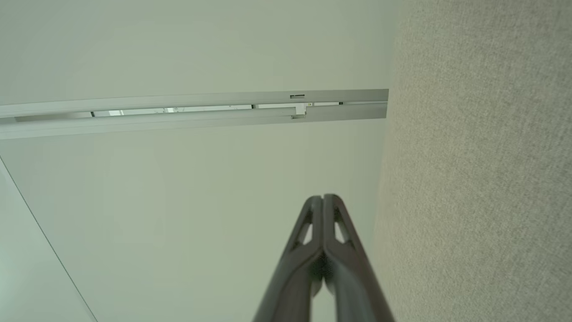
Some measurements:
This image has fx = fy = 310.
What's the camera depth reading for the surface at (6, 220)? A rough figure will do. Close to 86 cm.
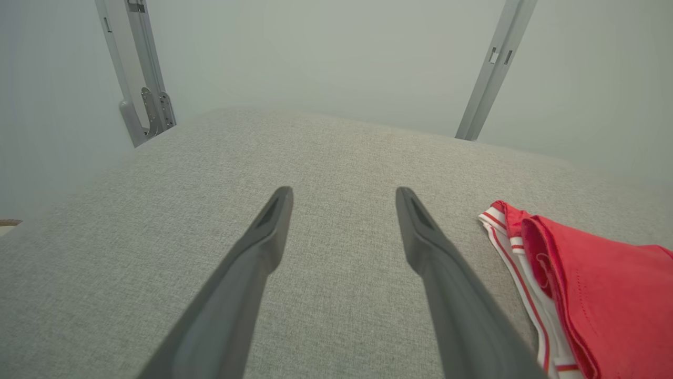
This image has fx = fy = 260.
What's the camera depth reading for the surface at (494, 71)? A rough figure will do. Close to 68 cm.
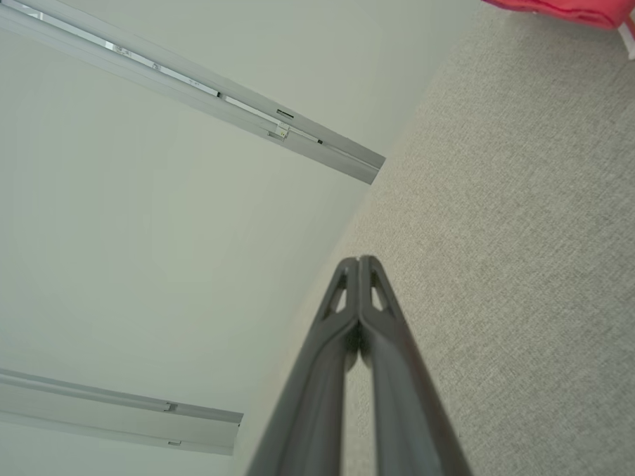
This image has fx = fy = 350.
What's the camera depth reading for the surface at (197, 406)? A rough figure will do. Close to 121 cm.
